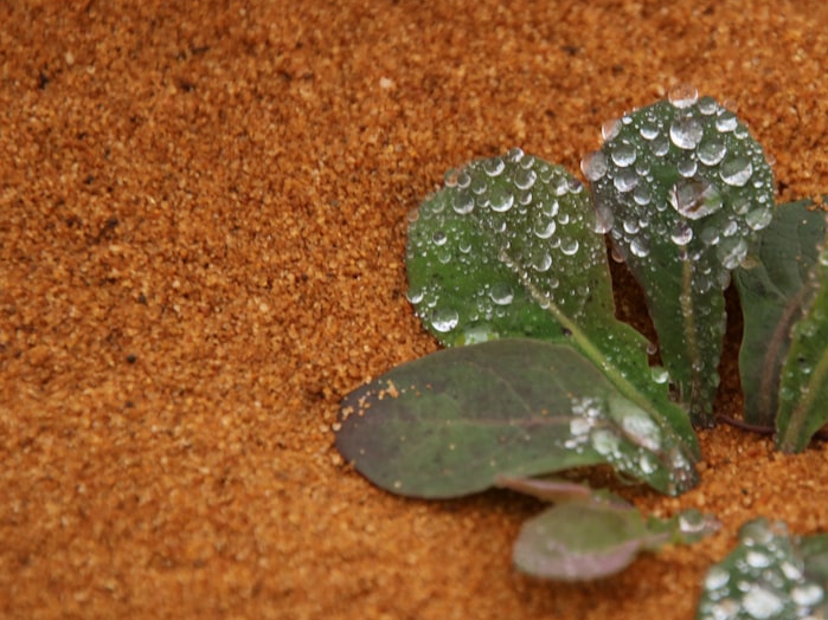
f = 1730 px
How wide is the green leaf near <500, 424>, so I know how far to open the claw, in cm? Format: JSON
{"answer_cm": 1.6}
